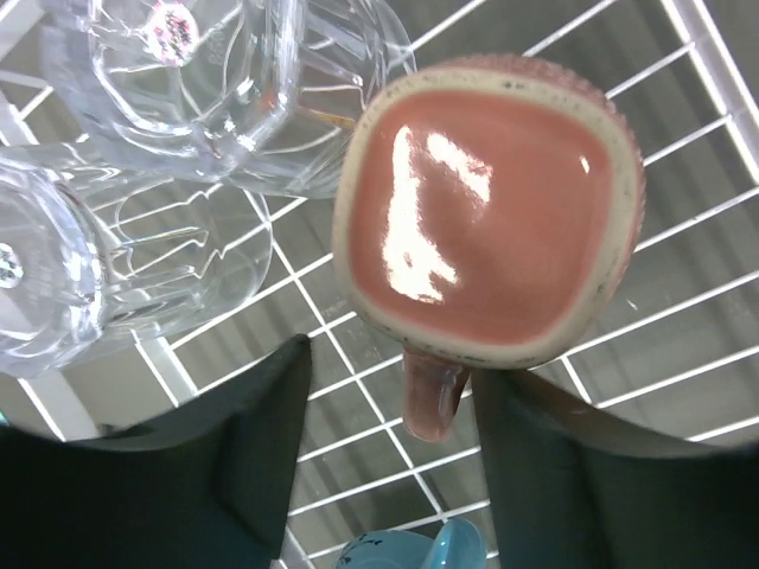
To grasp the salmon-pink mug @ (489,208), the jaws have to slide right.
